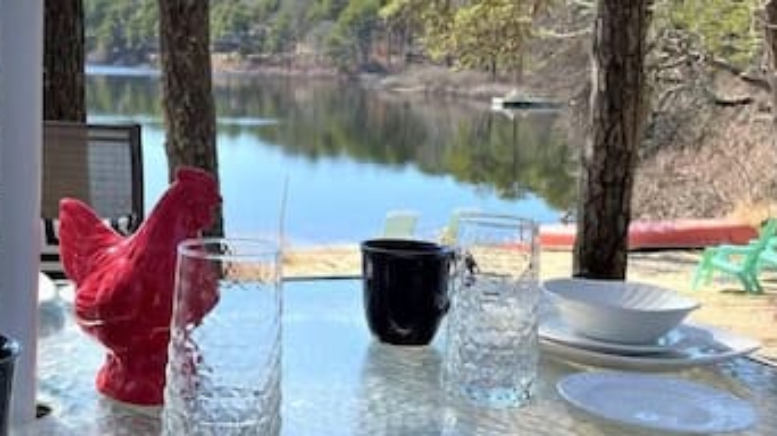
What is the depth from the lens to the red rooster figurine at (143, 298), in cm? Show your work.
Edge pixels: (183, 167), (117, 401)
Actual size across the line of sight ≈ 22.7 cm
Size in the image = sqrt((183 - 117)^2 + (401 - 167)^2) = 243 px
Focal length ≈ 1060 px
Distance = focal length * actual size / size in the image = 1060 * 22.7 / 243 = 99.0 cm
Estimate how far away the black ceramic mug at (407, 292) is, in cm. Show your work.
Edge pixels: (407, 238), (407, 345)
Actual size across the line of sight ≈ 12.4 cm
Size in the image = 345 - 238 = 107 px
Distance = focal length * actual size / size in the image = 1060 * 12.4 / 107 = 122.8 cm
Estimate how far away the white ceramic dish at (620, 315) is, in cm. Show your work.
Edge pixels: (544, 294), (698, 304)
Actual size across the line of sight ≈ 17.8 cm
Size in the image = sqrt((698 - 544)^2 + (304 - 294)^2) = 154 px
Distance = focal length * actual size / size in the image = 1060 * 17.8 / 154 = 122.5 cm
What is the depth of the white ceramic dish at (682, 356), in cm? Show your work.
Edge pixels: (542, 349), (759, 345)
Actual size across the line of sight ≈ 24.7 cm
Size in the image = sqrt((759 - 542)^2 + (349 - 345)^2) = 217 px
Distance = focal length * actual size / size in the image = 1060 * 24.7 / 217 = 120.7 cm
